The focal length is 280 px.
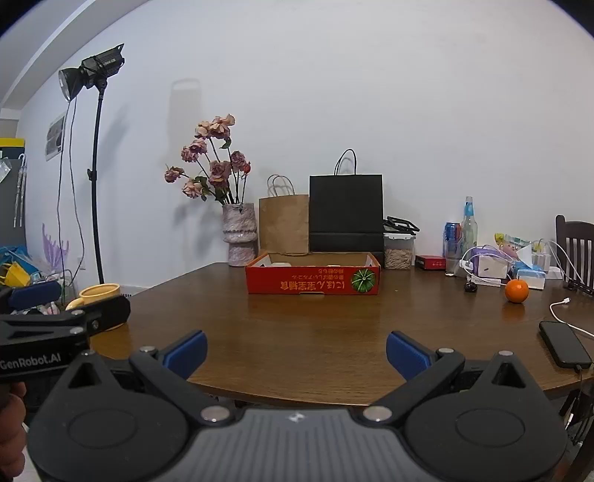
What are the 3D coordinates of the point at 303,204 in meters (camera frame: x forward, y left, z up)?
(0.974, -0.017, 0.225)

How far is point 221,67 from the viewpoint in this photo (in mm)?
985

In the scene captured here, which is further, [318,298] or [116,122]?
[116,122]

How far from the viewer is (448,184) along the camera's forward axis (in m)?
0.885

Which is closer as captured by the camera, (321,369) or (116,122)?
(321,369)

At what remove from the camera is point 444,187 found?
0.892m

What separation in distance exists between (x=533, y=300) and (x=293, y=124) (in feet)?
3.297

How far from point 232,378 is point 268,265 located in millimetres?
544

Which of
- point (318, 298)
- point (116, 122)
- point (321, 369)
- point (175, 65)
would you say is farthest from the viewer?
point (116, 122)

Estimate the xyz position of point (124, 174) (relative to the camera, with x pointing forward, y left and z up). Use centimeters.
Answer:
(122.1, 94.7, 50.9)

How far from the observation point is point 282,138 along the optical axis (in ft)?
3.283

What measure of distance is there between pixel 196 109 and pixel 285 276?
948 mm

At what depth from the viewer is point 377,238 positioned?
0.887 meters

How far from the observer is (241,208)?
0.980 m

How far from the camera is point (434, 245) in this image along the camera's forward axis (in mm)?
950

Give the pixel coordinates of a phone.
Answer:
[564,343]

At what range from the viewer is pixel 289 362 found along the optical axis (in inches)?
14.41

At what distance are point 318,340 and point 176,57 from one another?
4.927 ft

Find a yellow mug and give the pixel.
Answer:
[100, 297]
